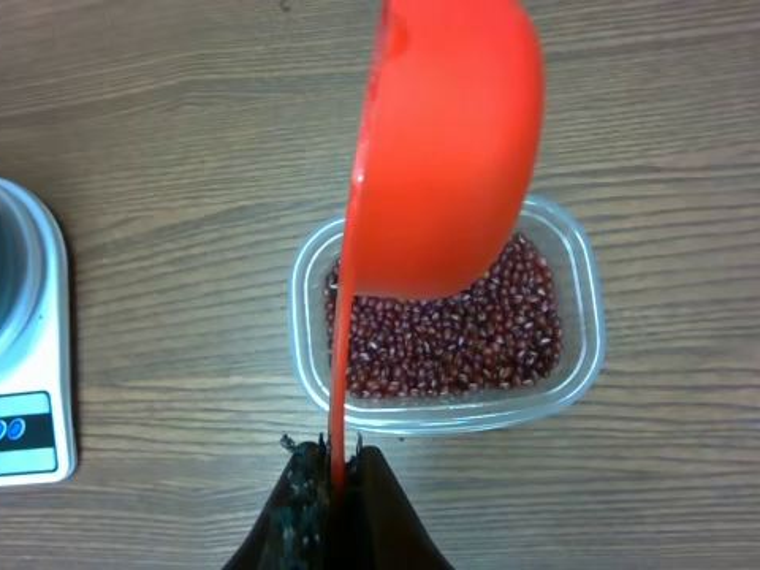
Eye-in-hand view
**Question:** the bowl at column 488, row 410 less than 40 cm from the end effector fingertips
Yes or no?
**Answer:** yes

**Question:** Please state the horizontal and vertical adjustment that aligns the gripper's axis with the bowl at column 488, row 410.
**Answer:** 6.7 cm to the right / 9.4 cm down

